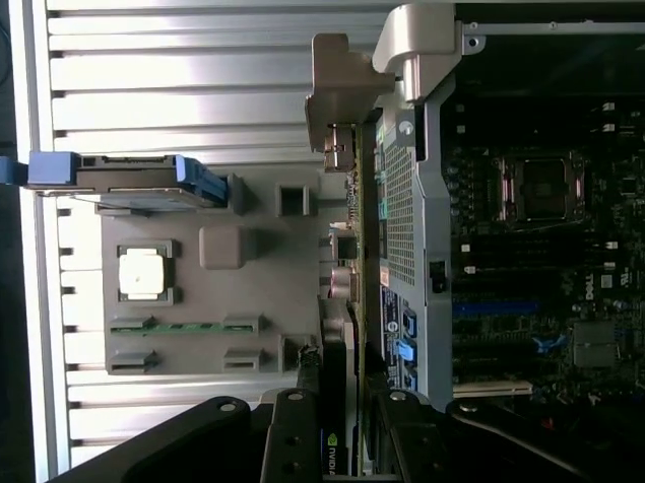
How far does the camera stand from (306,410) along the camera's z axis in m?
0.098

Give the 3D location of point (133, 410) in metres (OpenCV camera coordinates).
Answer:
(-0.197, 0.176, 0.410)

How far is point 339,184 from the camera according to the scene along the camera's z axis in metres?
0.413

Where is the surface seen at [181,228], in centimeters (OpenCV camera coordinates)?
(-14.2, -1.3, 40.2)

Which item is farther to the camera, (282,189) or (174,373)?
(174,373)

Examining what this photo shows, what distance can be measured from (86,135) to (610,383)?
0.596 metres

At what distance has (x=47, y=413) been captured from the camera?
40.8cm

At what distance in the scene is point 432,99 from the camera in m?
0.260

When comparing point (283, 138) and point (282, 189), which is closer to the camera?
point (282, 189)

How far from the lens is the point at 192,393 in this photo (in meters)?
0.410

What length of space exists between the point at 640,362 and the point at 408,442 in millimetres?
457

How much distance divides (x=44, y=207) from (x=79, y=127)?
3.53 inches

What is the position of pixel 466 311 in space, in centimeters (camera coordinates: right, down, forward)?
(14.3, 6.9, 39.6)

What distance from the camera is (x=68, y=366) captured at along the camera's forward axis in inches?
16.13

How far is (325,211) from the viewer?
0.413 metres

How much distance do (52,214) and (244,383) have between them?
0.859ft

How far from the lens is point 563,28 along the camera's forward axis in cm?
25.0

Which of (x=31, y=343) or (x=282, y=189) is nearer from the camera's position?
(x=282, y=189)

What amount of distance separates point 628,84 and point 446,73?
248 mm

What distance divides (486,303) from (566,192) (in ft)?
0.449

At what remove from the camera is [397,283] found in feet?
1.068
